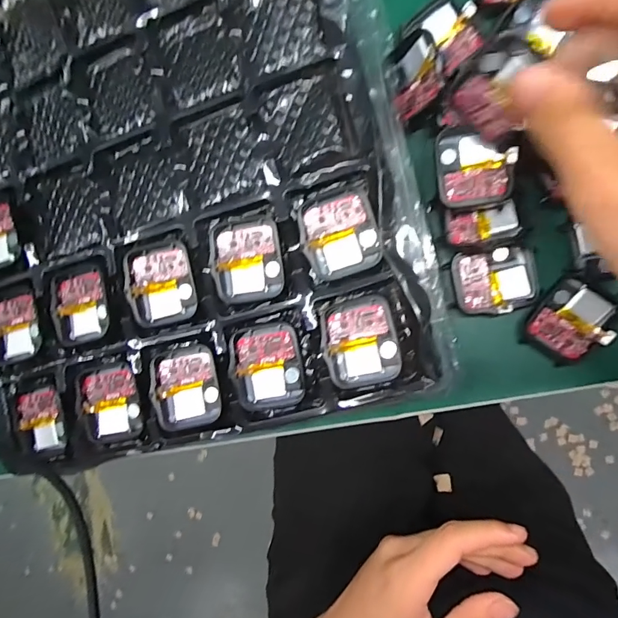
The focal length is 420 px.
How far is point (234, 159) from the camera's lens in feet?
0.727

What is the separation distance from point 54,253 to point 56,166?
50mm

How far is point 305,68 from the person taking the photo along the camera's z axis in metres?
0.215

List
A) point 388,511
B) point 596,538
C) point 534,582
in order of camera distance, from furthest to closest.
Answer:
point 596,538
point 388,511
point 534,582

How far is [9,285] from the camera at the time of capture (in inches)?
9.68

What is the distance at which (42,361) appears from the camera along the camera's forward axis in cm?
24.1

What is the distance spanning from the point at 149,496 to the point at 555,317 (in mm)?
1032

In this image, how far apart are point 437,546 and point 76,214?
29.0cm

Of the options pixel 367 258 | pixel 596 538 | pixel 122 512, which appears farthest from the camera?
pixel 122 512

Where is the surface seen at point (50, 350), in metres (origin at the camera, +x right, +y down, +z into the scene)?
(-0.146, 0.024, 0.239)

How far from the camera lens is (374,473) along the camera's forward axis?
1.309 feet

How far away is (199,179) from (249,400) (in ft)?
0.395

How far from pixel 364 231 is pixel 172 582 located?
1.110 metres

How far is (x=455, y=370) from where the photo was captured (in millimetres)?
232

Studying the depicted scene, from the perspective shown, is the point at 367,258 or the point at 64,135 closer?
the point at 367,258

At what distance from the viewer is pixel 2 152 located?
9.87 inches

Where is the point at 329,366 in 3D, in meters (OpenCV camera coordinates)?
(0.010, 0.029, 0.212)

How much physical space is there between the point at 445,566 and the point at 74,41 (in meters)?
0.376

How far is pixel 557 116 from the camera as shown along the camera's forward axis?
0.536 ft

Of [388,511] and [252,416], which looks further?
[388,511]

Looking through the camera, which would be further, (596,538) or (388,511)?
(596,538)

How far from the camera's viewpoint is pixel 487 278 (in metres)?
0.238

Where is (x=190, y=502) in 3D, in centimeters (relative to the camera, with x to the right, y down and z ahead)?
(-27.7, 45.4, 99.7)
